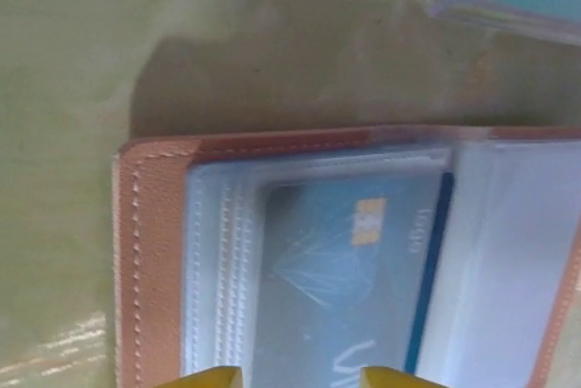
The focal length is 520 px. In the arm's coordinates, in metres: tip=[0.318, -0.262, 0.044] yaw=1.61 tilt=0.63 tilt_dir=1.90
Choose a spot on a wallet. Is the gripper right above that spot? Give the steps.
Wallet: at (301, 258)
Going straight down, the gripper lands at: (251, 314)
Offset right in the picture ≈ 0.011 m
Offset up in the picture ≈ 0.011 m
Picture right, in the arm's axes = (cos(yaw), sin(yaw)) = (cos(1.61), sin(1.61)) = (-0.039, 0.999)
Picture up, in the arm's axes = (-sin(yaw), cos(yaw)) = (-0.999, -0.039)
Move = offset right × picture right + offset up × picture up = 0.011 × (-0.039, 0.999) + 0.011 × (-0.999, -0.039) = (-0.011, 0.011) m
New position = tip + move = (0.318, -0.262) + (-0.011, 0.011) = (0.307, -0.251) m
Length of the move = √((-0.011)² + 0.011²) = 0.016 m
Lined up (within 0.02 m)? 0.016 < 0.02, so yes
